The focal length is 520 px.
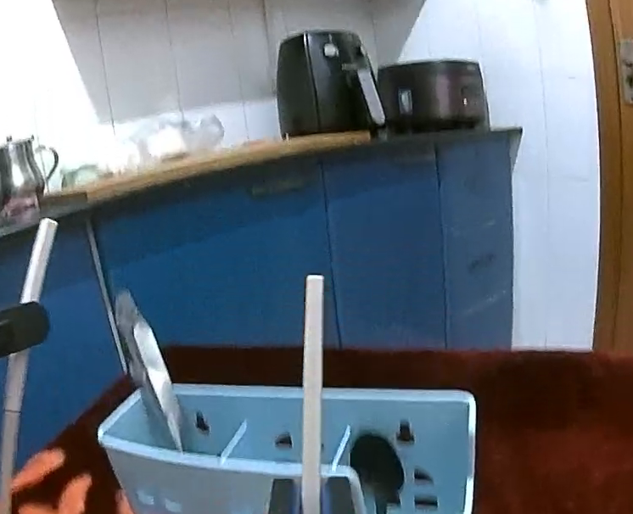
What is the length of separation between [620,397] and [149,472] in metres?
0.379

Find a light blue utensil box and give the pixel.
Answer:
(289, 438)

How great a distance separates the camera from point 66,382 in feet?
2.375

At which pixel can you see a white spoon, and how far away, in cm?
(147,367), 28.6 cm

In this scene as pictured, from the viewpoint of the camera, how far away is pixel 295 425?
0.272m

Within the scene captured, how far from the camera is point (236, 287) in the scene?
0.922 metres

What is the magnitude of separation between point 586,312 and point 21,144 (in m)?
1.577

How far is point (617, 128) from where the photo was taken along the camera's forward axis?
1.228 m

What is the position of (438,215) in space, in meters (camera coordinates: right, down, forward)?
(0.303, -0.111, 1.286)

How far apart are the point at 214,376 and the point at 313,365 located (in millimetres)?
418

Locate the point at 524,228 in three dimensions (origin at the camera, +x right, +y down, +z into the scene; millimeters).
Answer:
(647, -108, 1543)

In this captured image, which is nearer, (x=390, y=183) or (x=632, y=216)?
(x=390, y=183)

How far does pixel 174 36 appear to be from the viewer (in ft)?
4.240

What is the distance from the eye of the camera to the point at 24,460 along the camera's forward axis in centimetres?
67.8

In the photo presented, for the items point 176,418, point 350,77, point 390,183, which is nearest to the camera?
point 176,418

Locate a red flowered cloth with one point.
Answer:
(583, 451)

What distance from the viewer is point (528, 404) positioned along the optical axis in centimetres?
40.7

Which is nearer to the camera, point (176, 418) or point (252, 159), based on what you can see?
point (176, 418)

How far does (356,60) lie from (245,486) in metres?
1.216

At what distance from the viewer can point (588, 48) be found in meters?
1.227
